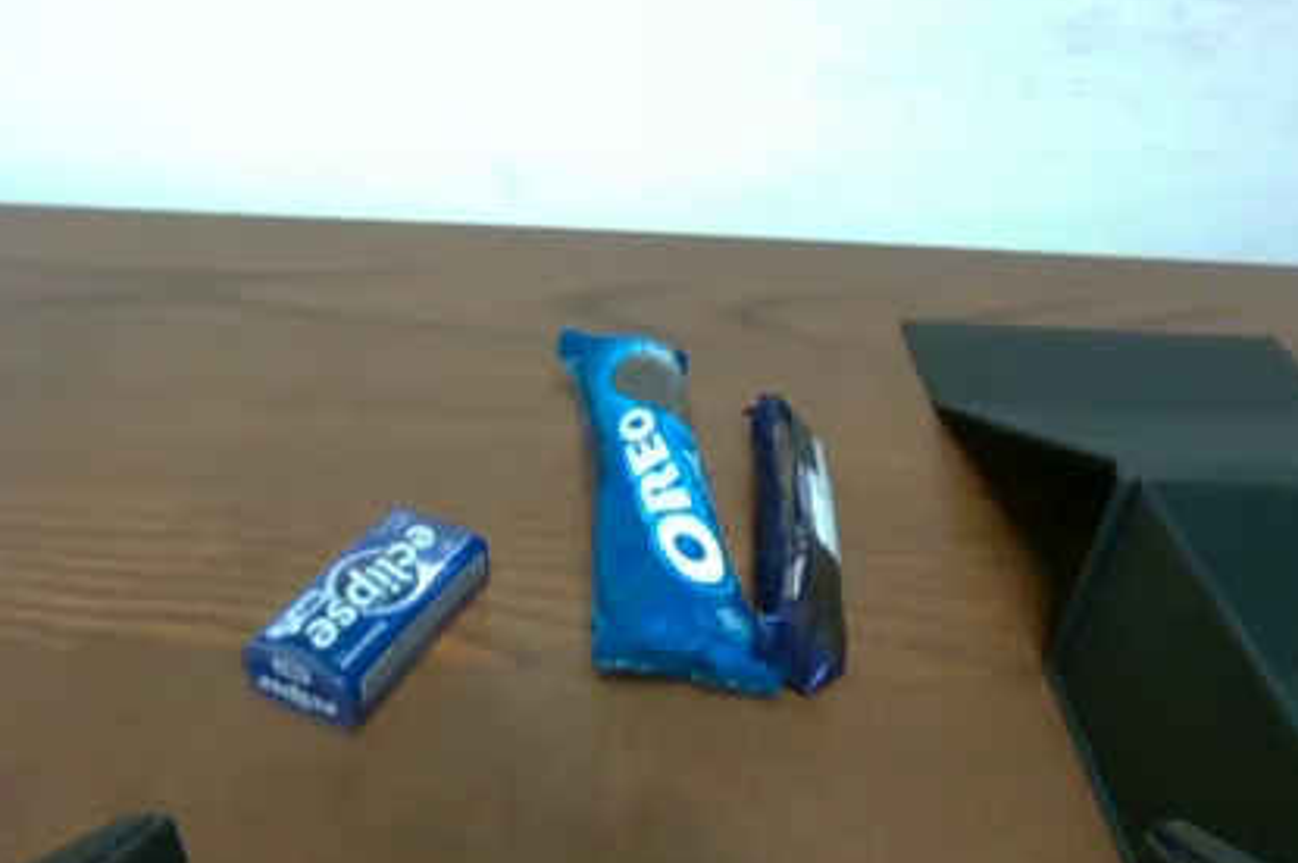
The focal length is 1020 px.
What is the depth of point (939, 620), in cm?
35.1
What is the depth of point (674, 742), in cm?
30.4
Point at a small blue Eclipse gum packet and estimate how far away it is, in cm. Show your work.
Pixel: (345, 639)
Endpoints: (285, 703), (459, 528)
Size in the image = √((459 − 285)² + (703 − 528)²) = 247 px
True size ≈ 7.8 cm
Distance = focal length × true size ÷ size in the image = 1020 × 7.8 ÷ 247 = 32.2 cm
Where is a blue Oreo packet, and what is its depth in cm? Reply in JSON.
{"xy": [674, 620], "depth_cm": 30.1}
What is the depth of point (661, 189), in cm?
61.5
